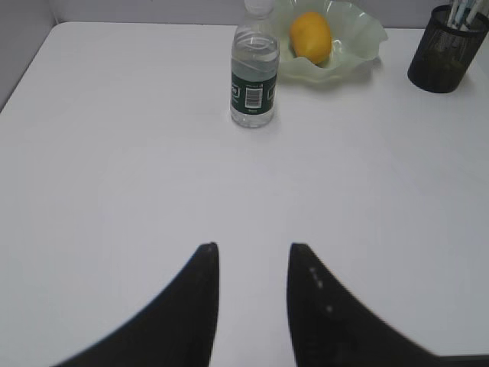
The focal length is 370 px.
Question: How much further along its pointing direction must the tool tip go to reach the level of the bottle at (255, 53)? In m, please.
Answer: roughly 0.352 metres

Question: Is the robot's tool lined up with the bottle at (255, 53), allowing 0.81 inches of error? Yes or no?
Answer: no

